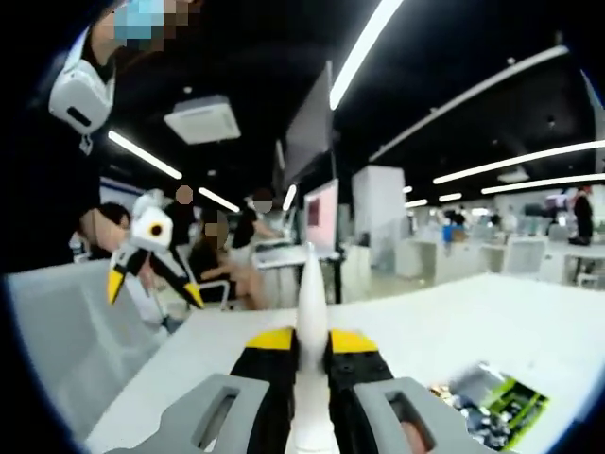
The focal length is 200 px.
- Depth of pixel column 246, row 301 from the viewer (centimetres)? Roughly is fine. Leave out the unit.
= 162
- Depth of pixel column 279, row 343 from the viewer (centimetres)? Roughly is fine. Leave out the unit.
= 8
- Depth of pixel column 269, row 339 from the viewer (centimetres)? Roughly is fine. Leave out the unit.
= 9
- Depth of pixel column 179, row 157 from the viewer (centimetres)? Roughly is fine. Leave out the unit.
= 359
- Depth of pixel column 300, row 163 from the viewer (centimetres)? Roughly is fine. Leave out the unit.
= 76
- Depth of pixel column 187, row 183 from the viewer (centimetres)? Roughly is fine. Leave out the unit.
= 484
